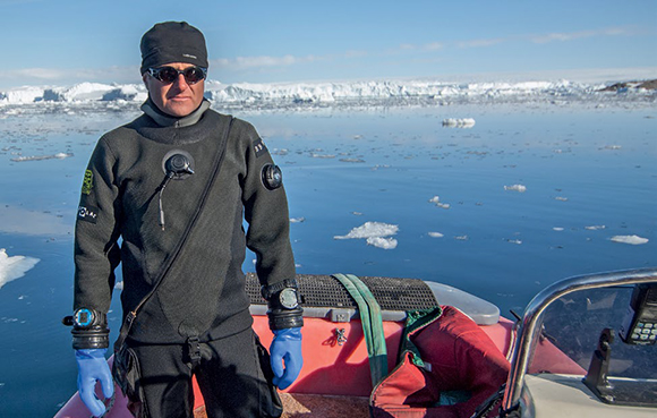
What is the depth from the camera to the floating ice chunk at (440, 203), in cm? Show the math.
Edges: (431, 198), (449, 207)
Physical span across the line of sight: about 26.6 cm
Apparent span = sqrt((449 - 431)^2 + (207 - 198)^2) = 20 px
Focal length: about 550 px
Depth = focal length * physical span / apparent span = 550 * 26.6 / 20 = 731.5 cm
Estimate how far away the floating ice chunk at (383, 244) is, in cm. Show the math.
Edges: (366, 242), (397, 244)
Physical span across the line of sight: about 31.4 cm
Apparent span = sqrt((397 - 366)^2 + (244 - 242)^2) = 31 px
Depth = focal length * physical span / apparent span = 550 * 31.4 / 31 = 557.1 cm
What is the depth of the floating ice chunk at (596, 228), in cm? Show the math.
Edges: (584, 228), (605, 227)
Physical span across the line of sight: about 22.5 cm
Apparent span = sqrt((605 - 584)^2 + (228 - 227)^2) = 21 px
Depth = focal length * physical span / apparent span = 550 * 22.5 / 21 = 589.3 cm
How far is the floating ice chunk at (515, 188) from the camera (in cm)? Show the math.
Edges: (504, 186), (526, 189)
Physical span across the line of sight: about 32.1 cm
Apparent span = sqrt((526 - 504)^2 + (189 - 186)^2) = 22 px
Depth = focal length * physical span / apparent span = 550 * 32.1 / 22 = 802.5 cm
